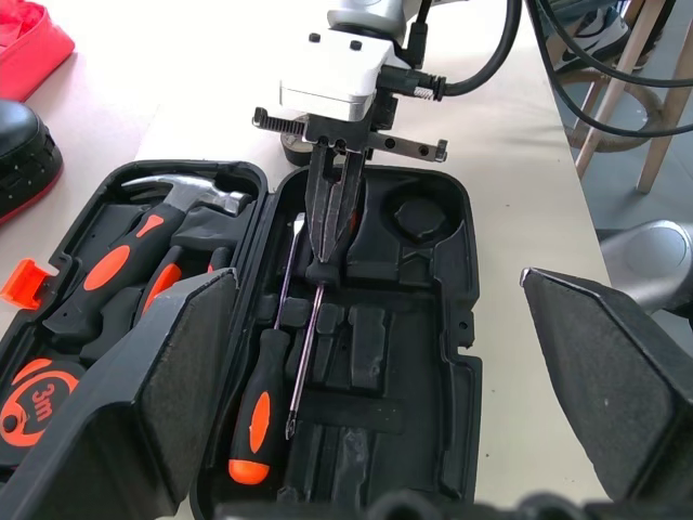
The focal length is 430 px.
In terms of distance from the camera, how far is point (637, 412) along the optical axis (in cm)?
6.5

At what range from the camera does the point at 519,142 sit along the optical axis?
1.151ft

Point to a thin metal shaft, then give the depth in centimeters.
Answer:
(305, 359), 24.4 centimeters

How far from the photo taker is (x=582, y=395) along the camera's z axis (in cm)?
7.8

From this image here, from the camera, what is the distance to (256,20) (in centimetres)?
46.4

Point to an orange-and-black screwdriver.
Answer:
(255, 424)

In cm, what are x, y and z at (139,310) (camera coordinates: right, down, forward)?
(-13.0, 3.1, 26.8)

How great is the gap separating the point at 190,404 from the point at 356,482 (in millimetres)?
163

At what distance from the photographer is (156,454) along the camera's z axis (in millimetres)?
64

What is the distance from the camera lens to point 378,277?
0.884 ft

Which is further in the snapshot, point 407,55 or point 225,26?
point 225,26

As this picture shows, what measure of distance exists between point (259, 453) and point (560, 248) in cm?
23.3

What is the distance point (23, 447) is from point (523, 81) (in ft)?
1.498

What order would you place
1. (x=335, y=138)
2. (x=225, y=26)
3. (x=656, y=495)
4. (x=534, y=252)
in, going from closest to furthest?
(x=656, y=495)
(x=335, y=138)
(x=534, y=252)
(x=225, y=26)

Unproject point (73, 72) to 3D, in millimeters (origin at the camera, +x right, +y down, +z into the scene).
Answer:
(-289, -201, 447)

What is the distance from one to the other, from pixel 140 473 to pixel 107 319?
0.237m

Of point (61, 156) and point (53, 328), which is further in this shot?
point (61, 156)

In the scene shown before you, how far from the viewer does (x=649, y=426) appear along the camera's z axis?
0.204 feet

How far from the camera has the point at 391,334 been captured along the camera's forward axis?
255 millimetres
